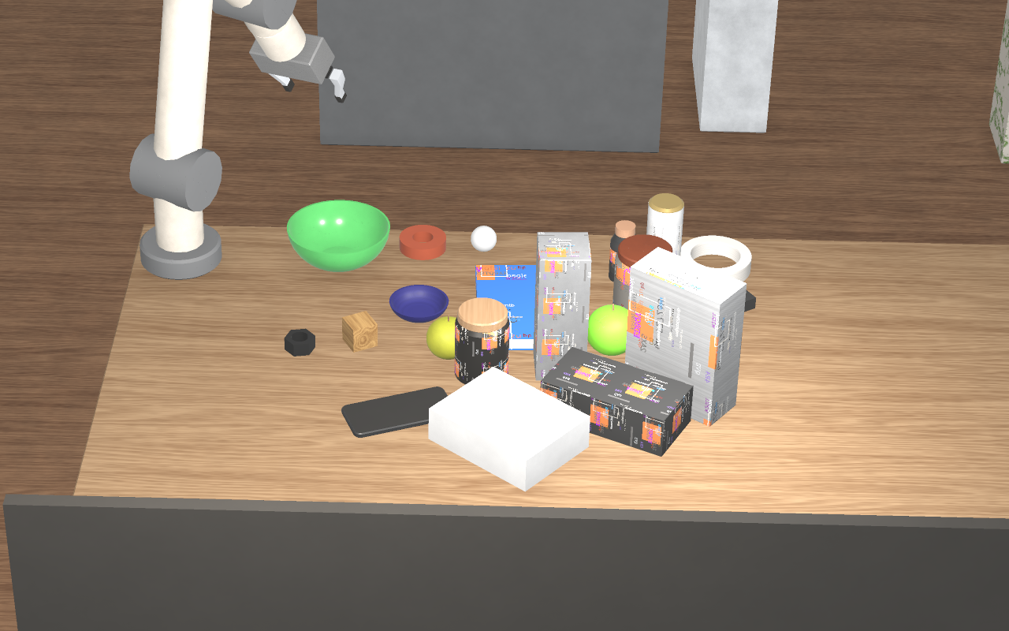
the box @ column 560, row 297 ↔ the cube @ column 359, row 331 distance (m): 0.31
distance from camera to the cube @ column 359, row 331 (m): 3.48
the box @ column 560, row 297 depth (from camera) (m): 3.37
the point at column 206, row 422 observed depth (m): 3.34
